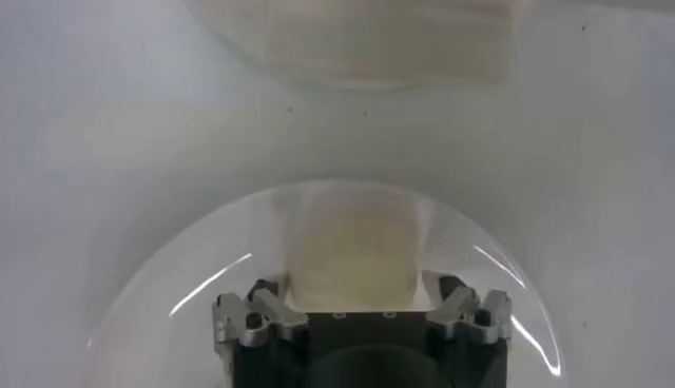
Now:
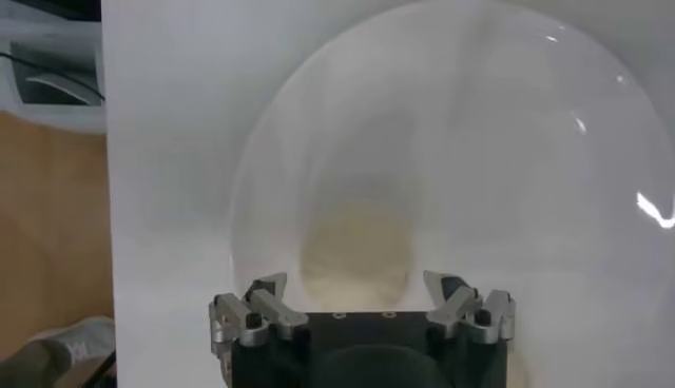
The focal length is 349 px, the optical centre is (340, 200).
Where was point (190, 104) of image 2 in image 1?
[34, 282]
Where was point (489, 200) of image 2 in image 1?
hidden
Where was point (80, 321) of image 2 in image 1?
out of view
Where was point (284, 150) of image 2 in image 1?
[140, 331]
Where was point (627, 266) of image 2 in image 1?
out of view
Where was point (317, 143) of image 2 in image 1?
[179, 321]
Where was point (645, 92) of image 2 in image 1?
[523, 245]
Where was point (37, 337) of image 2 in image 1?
out of view
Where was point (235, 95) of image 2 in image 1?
[88, 269]
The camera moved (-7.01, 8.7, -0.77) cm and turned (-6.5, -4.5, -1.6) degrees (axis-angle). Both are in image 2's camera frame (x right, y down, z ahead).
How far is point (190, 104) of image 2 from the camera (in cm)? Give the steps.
In image 1: (34, 282)
Lens distortion: small
Corrected for the turn = (34, 282) rotated by (6.5, 4.5, 1.6) degrees = (83, 230)
Disparity in y = 230 - 104 = 126 px
Pixels from centre = 230 - 200 = 30 px
Depth = (focal length * move down - pixels from centre * move ahead) / disparity = (349 * 8.7 - 30 * (-0.77)) / 126 = (3036.3 - (-23.1)) / 126 = 3059.4 / 126 = 24.3 cm
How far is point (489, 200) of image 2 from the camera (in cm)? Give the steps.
In image 1: hidden, so can't triangulate
Depth by eye: about 25.2 cm
